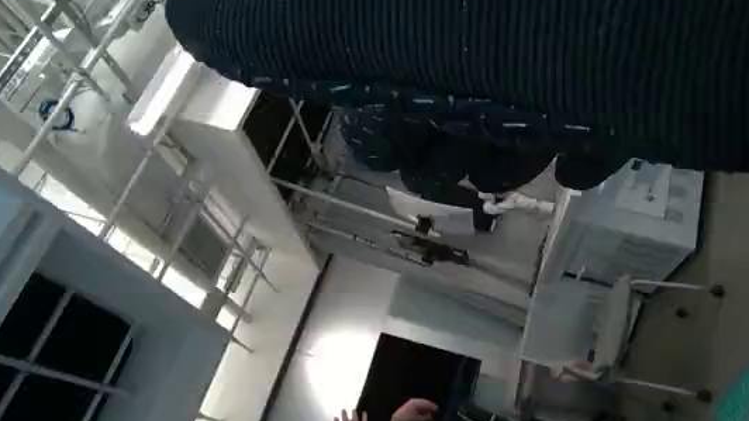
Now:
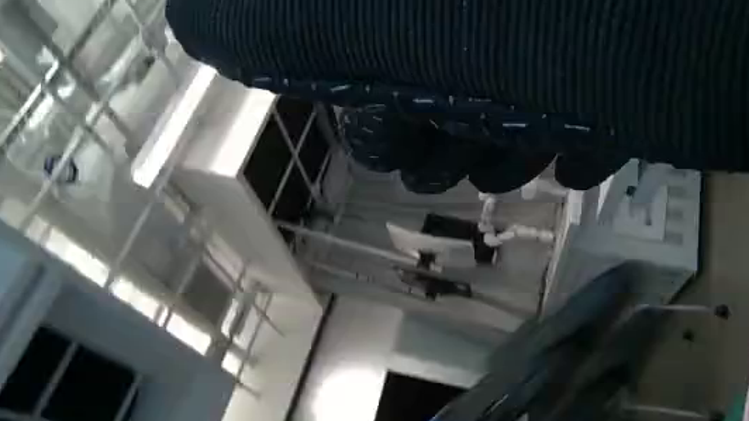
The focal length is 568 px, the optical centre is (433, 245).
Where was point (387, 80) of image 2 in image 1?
on the gripper
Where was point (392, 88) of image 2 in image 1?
on the gripper
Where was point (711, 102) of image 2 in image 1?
on the gripper
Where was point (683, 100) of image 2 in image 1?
on the gripper
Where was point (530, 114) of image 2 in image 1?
on the gripper
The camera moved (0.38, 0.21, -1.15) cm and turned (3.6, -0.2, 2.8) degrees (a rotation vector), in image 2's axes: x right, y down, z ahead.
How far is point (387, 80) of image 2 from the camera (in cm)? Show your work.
In image 1: it moves with the camera, so can't triangulate
Depth: about 8.9 cm
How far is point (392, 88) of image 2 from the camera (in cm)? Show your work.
In image 1: it moves with the camera, so can't triangulate
Depth: about 9.0 cm
